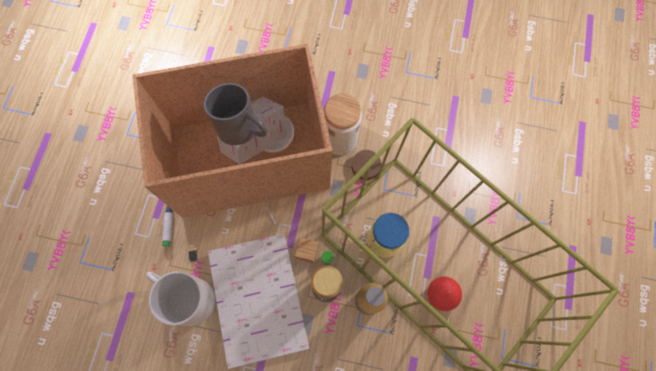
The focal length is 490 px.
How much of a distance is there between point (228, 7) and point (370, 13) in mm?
324

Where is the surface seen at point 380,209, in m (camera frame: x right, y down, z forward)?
(0.106, 0.049, 0.989)

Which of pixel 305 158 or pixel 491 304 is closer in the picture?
pixel 305 158

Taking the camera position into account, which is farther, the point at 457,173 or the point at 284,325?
the point at 457,173

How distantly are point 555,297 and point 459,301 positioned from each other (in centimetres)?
19.3

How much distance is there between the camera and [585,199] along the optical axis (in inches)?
39.41

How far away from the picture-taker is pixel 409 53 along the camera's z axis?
3.582 ft

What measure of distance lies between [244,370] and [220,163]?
405 mm

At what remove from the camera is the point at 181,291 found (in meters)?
0.934

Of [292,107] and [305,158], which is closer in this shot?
[305,158]

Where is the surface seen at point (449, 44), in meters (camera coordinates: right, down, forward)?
(0.270, -0.315, 1.100)

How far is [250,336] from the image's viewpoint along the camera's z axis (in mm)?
898

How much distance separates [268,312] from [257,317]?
2.1 cm

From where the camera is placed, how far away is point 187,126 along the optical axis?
3.385 ft

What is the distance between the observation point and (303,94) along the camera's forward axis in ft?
3.304

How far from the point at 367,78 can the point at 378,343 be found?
55.0 cm

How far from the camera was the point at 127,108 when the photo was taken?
1045mm

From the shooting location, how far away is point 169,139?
38.47 inches

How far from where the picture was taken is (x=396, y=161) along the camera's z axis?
3.310ft

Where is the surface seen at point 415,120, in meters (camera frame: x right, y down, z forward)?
(0.144, -0.107, 0.814)

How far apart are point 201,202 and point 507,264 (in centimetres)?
59.9

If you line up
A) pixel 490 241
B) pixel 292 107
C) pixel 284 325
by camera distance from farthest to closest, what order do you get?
pixel 292 107
pixel 490 241
pixel 284 325

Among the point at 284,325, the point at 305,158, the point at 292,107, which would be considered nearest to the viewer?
the point at 305,158
